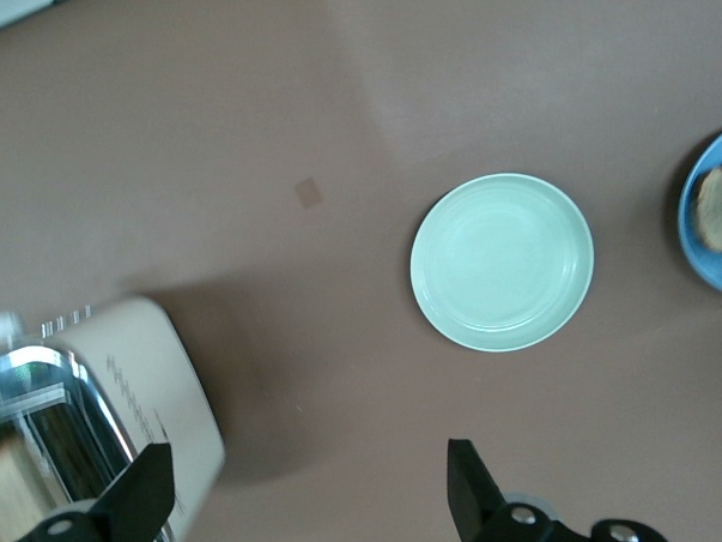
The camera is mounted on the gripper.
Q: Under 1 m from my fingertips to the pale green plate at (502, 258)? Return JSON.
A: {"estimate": true}
